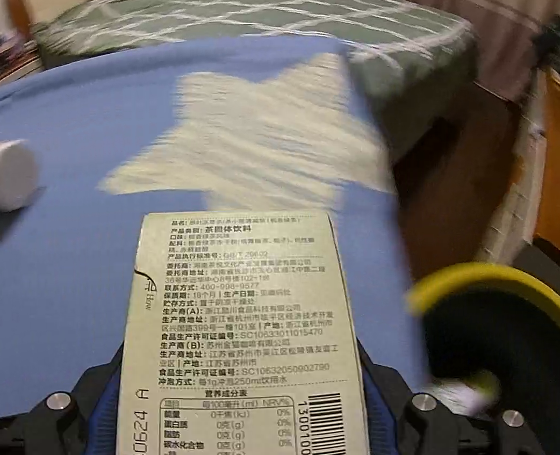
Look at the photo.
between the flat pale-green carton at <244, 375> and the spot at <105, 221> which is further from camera the spot at <105, 221>
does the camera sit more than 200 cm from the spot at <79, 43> no
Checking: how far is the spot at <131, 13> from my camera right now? 132.6 cm
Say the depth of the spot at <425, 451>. 5.6 cm
